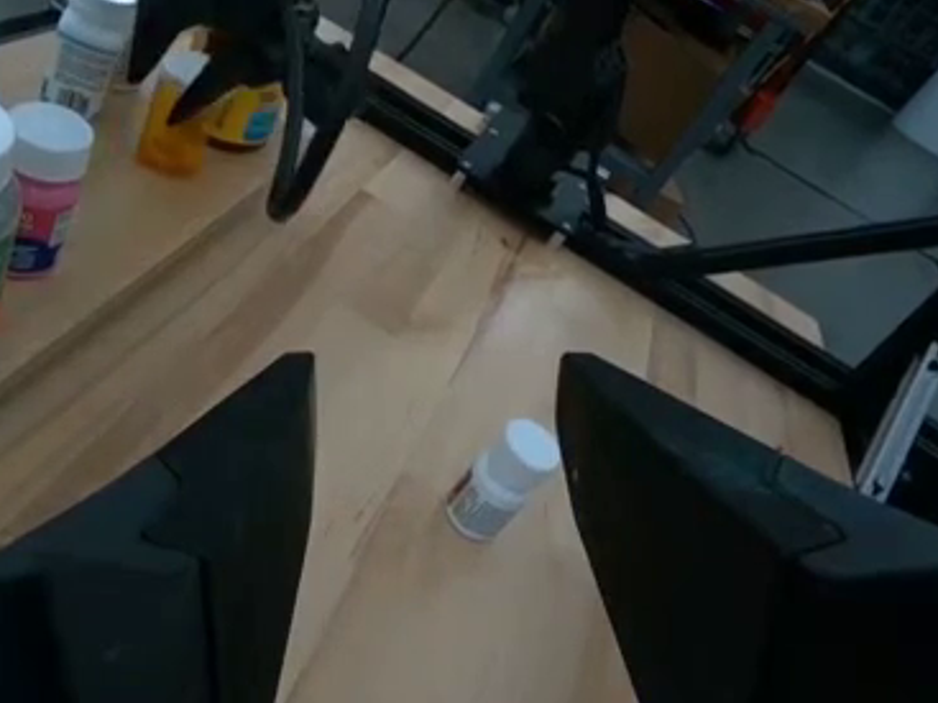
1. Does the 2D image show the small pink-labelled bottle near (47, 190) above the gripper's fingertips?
yes
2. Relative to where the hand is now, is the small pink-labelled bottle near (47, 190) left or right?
left
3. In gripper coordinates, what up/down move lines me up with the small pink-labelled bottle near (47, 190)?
4.5 centimetres down
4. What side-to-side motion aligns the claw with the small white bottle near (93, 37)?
15.0 centimetres left
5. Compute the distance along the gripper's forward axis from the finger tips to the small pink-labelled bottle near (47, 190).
26.1 centimetres
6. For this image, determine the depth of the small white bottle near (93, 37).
41.3 centimetres
